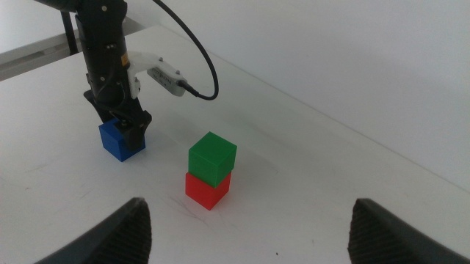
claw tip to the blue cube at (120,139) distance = 442 mm
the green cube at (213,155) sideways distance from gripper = 35 mm to the left
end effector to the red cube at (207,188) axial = 318 mm
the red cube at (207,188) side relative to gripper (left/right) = left
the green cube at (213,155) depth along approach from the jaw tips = 307 mm
